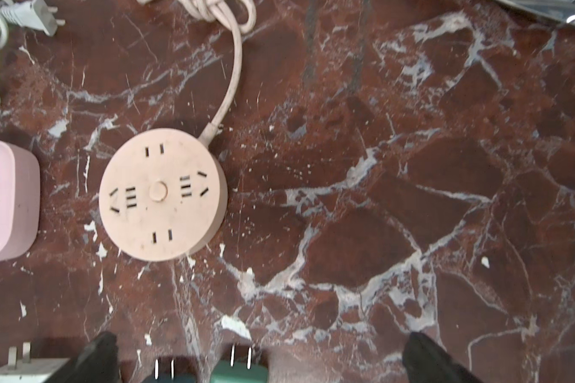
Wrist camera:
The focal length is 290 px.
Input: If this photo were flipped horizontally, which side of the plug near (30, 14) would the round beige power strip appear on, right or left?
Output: left
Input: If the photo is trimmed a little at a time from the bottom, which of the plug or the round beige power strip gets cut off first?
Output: the round beige power strip
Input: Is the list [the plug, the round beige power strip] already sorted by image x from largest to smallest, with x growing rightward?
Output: no
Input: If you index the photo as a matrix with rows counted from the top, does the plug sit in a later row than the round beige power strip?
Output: no
